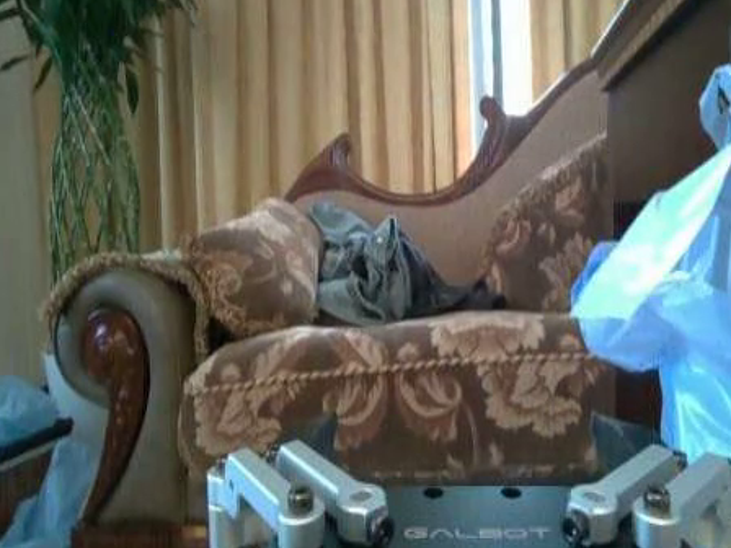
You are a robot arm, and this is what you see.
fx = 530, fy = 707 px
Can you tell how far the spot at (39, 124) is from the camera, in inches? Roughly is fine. 112
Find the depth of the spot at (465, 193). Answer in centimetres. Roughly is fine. 195
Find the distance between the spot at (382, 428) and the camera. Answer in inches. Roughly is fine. 42
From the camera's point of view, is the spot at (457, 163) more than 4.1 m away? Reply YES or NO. NO
